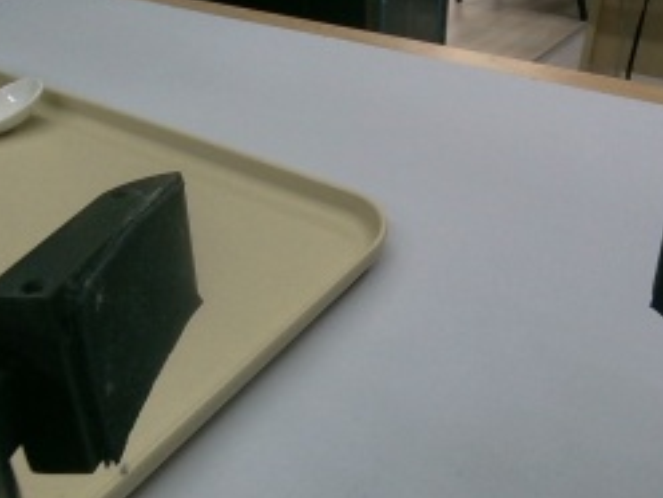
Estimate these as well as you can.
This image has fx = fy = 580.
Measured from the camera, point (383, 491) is 17 cm away.
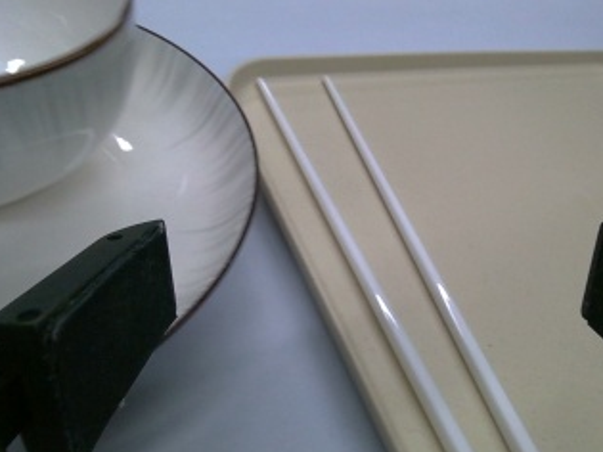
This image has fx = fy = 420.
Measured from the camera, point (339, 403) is 14 cm away.
